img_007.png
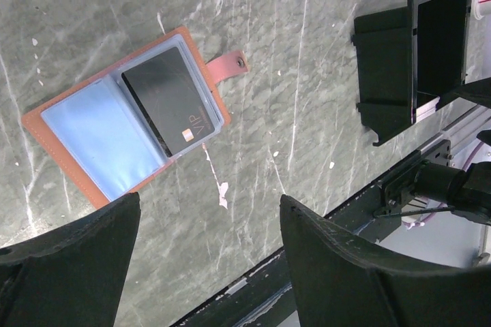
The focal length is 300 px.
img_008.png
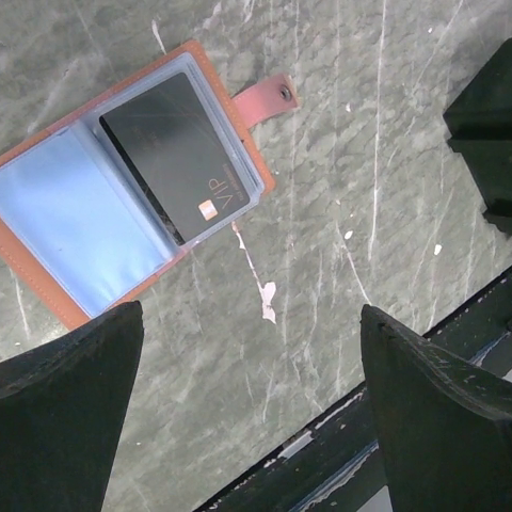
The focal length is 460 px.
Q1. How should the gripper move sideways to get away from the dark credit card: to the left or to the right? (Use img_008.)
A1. Right

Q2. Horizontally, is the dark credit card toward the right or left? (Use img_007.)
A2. Left

